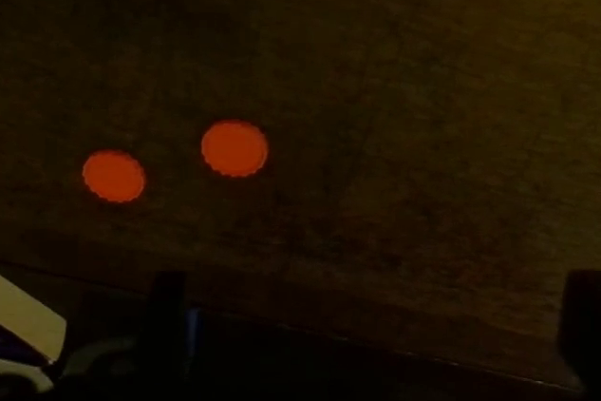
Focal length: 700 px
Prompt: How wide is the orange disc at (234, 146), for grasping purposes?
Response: About 3.2 centimetres.

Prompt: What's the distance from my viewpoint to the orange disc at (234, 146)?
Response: I'd say 33.5 centimetres.

